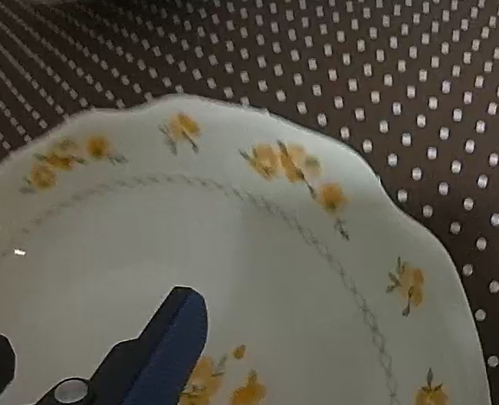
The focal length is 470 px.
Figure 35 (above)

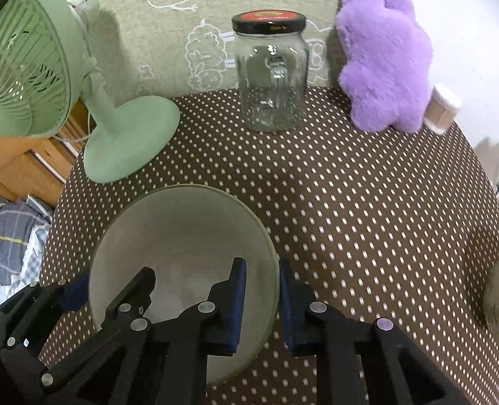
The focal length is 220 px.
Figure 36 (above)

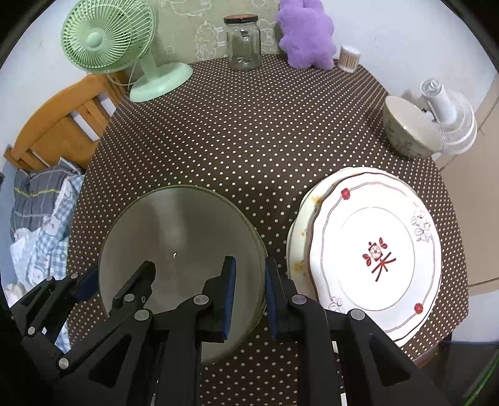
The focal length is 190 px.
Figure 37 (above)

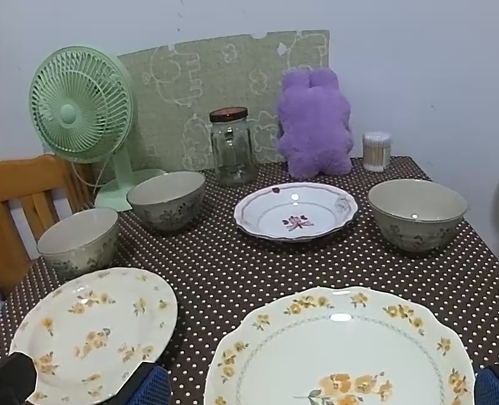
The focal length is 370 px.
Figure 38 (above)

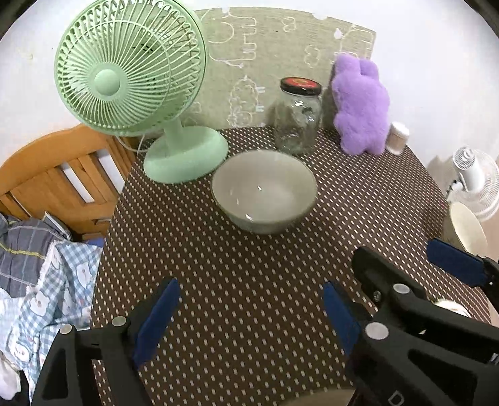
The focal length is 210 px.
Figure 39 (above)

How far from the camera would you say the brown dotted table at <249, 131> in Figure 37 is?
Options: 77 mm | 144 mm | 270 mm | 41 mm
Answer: 270 mm
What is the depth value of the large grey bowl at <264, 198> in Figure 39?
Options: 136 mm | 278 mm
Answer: 278 mm
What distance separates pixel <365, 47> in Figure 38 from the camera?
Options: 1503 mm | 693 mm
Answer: 693 mm
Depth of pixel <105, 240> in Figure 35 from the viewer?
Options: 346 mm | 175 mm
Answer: 175 mm
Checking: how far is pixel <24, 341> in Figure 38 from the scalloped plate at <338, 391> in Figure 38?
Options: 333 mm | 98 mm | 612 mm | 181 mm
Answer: 333 mm
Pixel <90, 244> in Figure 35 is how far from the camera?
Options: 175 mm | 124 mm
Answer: 175 mm
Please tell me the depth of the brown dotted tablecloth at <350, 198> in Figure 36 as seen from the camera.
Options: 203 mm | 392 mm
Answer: 203 mm
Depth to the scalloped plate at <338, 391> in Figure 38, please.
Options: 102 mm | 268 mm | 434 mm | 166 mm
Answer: 268 mm
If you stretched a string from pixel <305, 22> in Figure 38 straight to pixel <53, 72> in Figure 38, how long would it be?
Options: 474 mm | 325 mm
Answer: 474 mm
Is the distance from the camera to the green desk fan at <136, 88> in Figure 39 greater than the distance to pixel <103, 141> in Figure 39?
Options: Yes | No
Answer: No
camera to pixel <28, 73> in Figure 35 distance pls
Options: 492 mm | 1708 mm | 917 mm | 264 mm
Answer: 264 mm
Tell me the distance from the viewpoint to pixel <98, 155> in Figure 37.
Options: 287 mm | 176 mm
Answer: 287 mm
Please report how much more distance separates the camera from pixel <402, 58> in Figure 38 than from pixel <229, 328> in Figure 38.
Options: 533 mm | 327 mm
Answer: 327 mm
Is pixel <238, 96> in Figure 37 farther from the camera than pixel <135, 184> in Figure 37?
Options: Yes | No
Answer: Yes
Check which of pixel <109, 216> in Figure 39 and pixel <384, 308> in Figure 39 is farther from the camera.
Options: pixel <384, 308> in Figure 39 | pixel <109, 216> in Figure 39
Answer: pixel <109, 216> in Figure 39
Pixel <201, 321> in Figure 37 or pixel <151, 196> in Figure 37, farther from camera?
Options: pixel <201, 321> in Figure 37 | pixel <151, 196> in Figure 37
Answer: pixel <151, 196> in Figure 37
